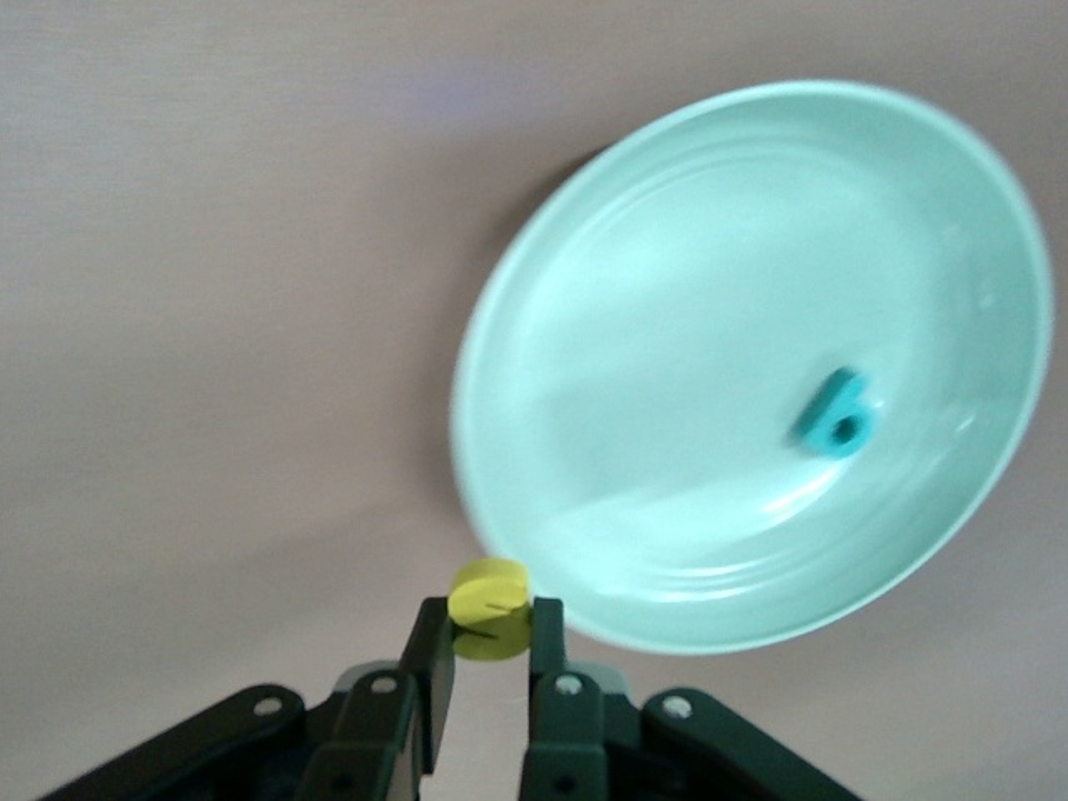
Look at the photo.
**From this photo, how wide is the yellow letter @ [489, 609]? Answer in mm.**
19 millimeters

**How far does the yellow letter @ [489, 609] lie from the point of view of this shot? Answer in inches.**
5.7 inches

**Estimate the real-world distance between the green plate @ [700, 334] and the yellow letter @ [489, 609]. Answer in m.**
0.119 meters

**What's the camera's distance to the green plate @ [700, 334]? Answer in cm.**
21.7 centimeters

